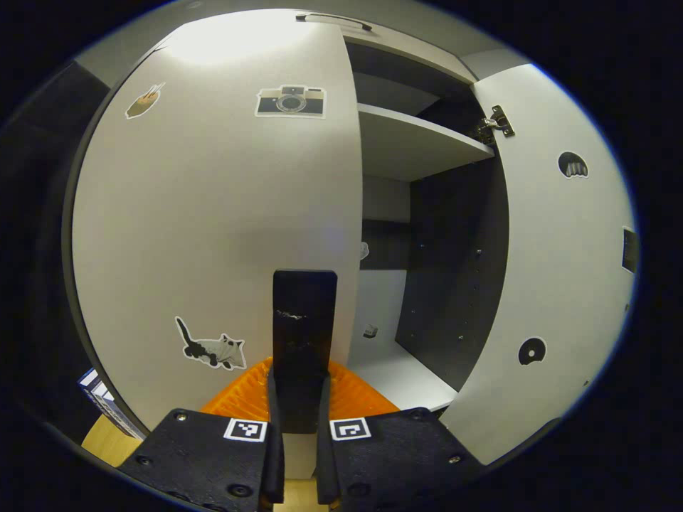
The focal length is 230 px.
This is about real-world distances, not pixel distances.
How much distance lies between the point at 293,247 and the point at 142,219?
118 mm

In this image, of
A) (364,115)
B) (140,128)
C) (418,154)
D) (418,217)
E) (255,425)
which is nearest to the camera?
(255,425)

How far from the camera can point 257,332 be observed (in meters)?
0.146

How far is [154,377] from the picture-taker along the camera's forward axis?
4.94 inches

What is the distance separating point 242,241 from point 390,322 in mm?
476

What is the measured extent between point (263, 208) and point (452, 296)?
1.155 ft

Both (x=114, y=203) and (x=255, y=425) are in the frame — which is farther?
(x=114, y=203)

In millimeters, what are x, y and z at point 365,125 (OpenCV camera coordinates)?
(36, -172, 227)

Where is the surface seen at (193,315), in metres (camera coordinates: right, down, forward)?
(-0.105, 0.050, 0.134)

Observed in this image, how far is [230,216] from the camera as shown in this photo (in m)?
0.136

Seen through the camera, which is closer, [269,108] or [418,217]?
[269,108]

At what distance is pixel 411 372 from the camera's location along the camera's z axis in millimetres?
394

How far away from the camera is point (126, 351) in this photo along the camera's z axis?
0.116 meters

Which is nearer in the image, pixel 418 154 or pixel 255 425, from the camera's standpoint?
pixel 255 425

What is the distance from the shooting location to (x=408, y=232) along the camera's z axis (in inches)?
19.42

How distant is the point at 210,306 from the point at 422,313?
0.418 metres

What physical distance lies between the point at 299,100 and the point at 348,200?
0.338ft

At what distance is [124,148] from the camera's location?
10.3 cm

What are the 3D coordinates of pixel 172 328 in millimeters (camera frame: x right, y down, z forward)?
(-126, 65, 130)

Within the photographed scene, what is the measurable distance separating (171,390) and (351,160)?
27.5cm

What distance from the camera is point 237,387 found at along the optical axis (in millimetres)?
91

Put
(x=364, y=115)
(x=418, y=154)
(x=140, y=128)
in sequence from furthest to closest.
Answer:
(x=418, y=154)
(x=364, y=115)
(x=140, y=128)

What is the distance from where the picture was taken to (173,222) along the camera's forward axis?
125mm
